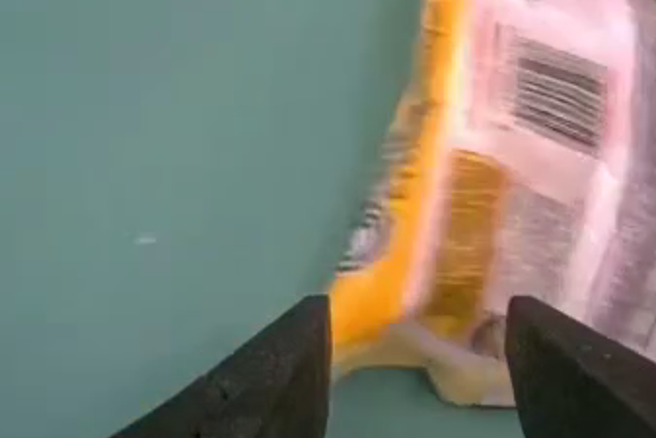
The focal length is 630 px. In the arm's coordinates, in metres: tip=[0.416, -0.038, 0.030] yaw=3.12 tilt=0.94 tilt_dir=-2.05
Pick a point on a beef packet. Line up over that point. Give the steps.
Beef packet: at (538, 199)
Spot straight below the gripper: (390, 336)
Gap right in the image ≈ 0.026 m
Gap up in the image ≈ 0.029 m
Image right, in the arm's axes = (cos(yaw), sin(yaw)) = (cos(3.12), sin(3.12)) = (-1.000, 0.022)
Image up, in the arm's axes = (-sin(yaw), cos(yaw)) = (-0.022, -1.000)
Move = gap right · image right + gap up · image up = 0.026 · (-1.000, 0.022) + 0.029 · (-0.022, -1.000) = (-0.027, -0.028) m
Target = tip + move = (0.416, -0.038) + (-0.027, -0.028) = (0.389, -0.066) m
Distance to move = √((-0.027)² + (-0.028)²) = 0.039 m
Lined up before the move (within 0.02 m)? 0.039 ≥ 0.02, so no
